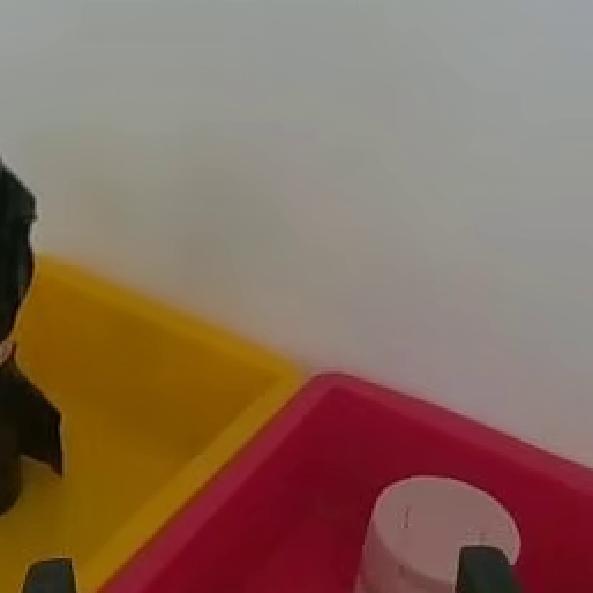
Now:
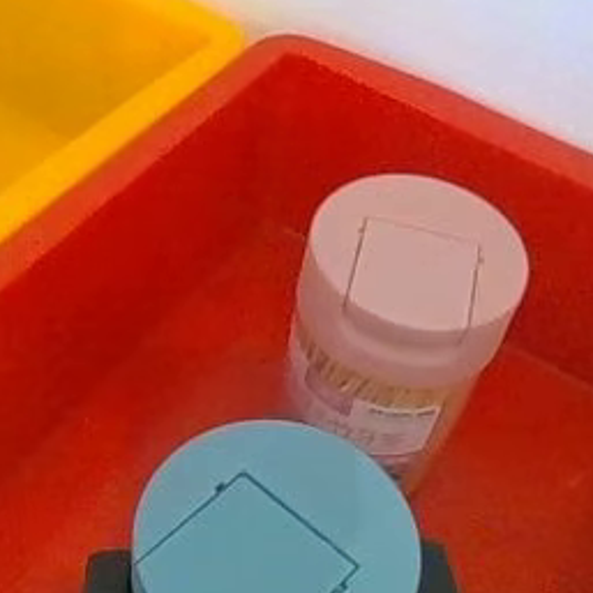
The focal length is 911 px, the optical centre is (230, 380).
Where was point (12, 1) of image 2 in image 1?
[124, 345]
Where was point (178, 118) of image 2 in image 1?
[266, 437]
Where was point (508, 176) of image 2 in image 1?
[496, 471]
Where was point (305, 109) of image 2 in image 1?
[346, 424]
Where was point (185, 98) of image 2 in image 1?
[269, 422]
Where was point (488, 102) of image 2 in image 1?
[476, 418]
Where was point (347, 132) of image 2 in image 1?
[377, 440]
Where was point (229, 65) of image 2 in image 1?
[295, 397]
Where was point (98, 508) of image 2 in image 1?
out of view
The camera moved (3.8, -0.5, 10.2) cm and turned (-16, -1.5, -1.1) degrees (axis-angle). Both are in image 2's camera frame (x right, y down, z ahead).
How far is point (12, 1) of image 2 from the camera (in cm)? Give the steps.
Same point in image 1: (124, 345)
Lens distortion: small
Without the rotation = (124, 345) rotated by (16, 1.5, 1.1) degrees = (147, 79)
Parallax in x = 147 - 12 = 135 px
Pixels from centre = 147 - 230 = -83 px
Depth = (focal length × move right - pixels from centre × move ahead) / parallax = (911 × 3.8 - (-83) × 10.2) / 135 = (3461.8 - (-846.6)) / 135 = 4308.4 / 135 = 31.9 cm
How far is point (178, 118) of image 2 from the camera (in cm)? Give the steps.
Same point in image 1: (266, 437)
Lens distortion: small
Without the rotation = (266, 437) rotated by (16, 1.5, 1.1) degrees = (292, 180)
Parallax in x = 292 - 178 = 114 px
Pixels from centre = 292 - 230 = 62 px
Depth = (focal length × move right - pixels from centre × move ahead) / parallax = (911 × 3.8 - 62 × 10.2) / 114 = (3461.8 - 632.4) / 114 = 2829.4 / 114 = 24.8 cm
